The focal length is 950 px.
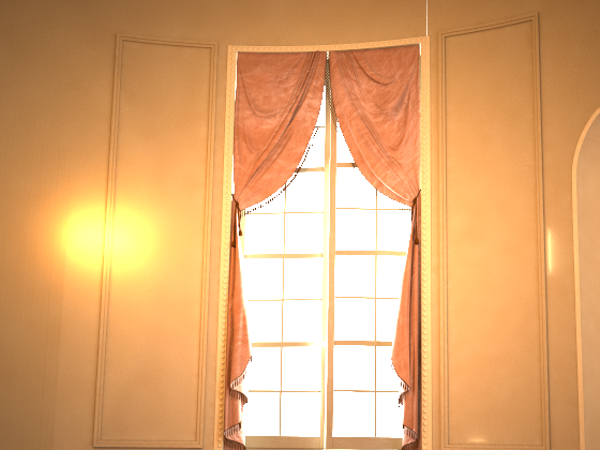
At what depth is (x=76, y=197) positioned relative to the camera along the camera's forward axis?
21.0 feet

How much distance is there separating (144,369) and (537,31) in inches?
133

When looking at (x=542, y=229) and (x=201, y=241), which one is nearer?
(x=542, y=229)

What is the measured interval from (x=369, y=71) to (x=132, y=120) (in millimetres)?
1667

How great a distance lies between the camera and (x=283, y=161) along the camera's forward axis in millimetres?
6587

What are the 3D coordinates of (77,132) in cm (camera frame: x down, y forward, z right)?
(-62, 649, -149)

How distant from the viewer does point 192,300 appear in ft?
21.0

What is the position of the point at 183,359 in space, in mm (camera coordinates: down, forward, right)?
(894, 6321, -770)

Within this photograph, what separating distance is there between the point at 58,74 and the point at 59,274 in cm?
136

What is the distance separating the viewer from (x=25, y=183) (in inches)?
248

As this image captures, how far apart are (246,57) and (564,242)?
8.51ft

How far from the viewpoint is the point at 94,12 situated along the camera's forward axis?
6.70 m

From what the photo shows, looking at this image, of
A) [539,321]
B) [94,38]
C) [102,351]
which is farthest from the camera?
[94,38]

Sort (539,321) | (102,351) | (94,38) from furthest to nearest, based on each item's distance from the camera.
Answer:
(94,38)
(102,351)
(539,321)

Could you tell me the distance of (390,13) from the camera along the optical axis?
6688 millimetres

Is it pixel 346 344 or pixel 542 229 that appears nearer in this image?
pixel 542 229

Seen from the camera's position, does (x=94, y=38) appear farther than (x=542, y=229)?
Yes

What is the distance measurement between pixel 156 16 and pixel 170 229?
1534 mm

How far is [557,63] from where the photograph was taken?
6028 millimetres

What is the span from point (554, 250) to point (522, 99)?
1.03 metres

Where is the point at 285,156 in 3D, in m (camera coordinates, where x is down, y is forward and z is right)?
(-0.47, 6.59, -0.10)

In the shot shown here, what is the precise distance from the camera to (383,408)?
20.6ft

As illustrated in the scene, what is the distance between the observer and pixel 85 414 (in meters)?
6.14
